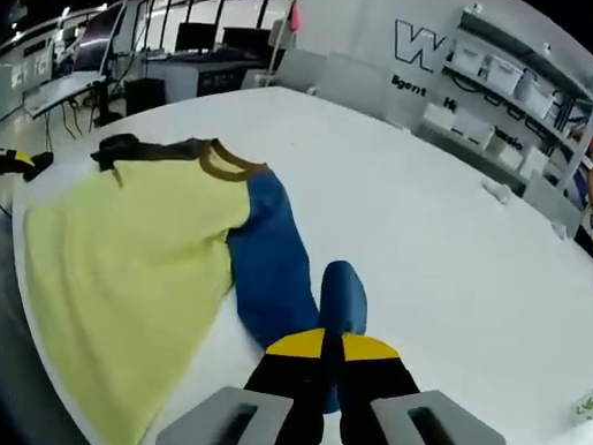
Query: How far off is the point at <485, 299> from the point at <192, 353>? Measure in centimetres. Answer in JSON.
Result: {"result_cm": 38.6}
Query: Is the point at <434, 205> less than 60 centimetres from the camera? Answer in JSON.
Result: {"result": true}
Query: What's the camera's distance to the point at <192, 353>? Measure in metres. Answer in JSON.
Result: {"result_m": 0.177}
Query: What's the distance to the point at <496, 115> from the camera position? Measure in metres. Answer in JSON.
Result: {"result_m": 1.663}
